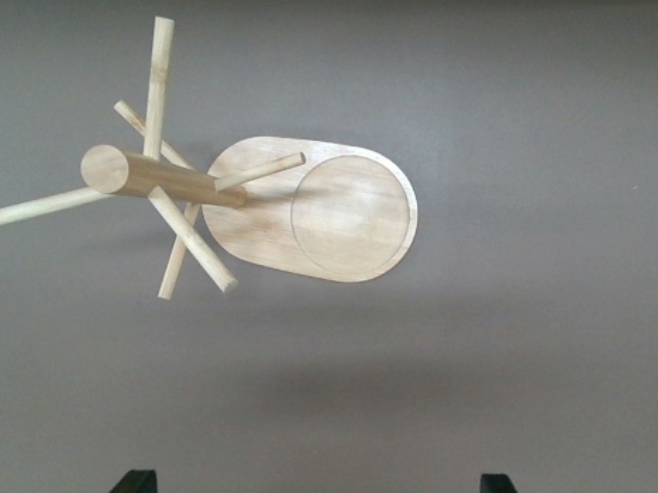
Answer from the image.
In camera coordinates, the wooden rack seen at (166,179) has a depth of 325 mm.
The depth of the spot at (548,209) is 542 mm.
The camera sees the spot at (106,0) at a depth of 555 mm.
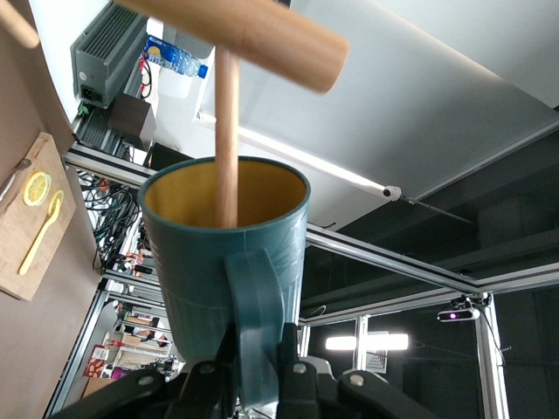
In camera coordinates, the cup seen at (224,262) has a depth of 130 mm.
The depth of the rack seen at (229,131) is 143 mm.
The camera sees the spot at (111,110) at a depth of 749 mm.
